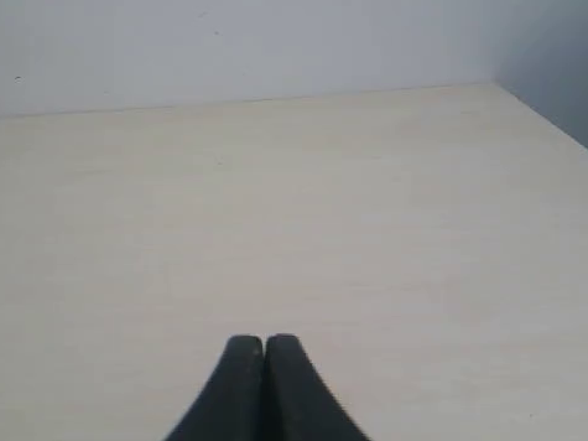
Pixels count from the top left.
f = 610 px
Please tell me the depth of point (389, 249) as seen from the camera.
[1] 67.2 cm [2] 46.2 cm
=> [2]
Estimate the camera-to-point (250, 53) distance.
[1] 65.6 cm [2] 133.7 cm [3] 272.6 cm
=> [1]
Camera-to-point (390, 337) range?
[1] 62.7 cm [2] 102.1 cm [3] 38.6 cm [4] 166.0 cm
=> [3]
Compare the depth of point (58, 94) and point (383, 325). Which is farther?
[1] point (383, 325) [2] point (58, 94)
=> [2]
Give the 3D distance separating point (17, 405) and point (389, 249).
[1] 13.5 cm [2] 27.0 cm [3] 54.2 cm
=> [2]
